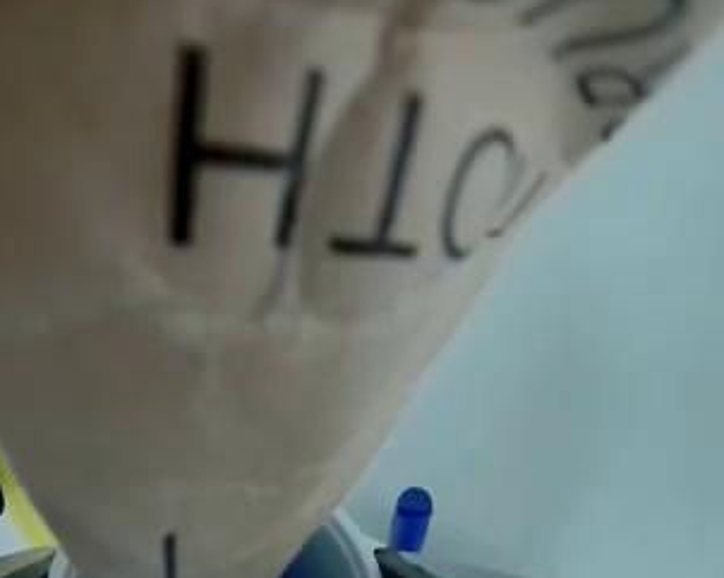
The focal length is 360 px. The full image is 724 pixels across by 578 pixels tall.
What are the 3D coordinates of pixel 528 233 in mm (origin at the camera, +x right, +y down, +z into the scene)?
(191, -65, 436)

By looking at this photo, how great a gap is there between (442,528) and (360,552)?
477mm

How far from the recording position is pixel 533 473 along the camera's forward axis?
41.6 cm

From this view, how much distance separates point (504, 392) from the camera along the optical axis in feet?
1.448

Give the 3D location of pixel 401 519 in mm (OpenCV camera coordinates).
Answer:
(42, 179, 264)

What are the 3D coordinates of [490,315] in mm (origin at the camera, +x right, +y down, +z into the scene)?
(154, 28, 454)

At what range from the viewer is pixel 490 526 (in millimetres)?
431

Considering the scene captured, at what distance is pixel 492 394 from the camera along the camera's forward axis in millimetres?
448

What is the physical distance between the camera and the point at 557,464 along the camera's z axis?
15.91 inches

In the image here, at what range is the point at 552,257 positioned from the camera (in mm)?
422

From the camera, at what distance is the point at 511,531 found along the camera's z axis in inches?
16.45

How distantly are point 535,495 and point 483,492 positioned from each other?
2.62 inches

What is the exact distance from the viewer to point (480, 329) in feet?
1.508

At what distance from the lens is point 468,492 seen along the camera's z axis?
451 mm
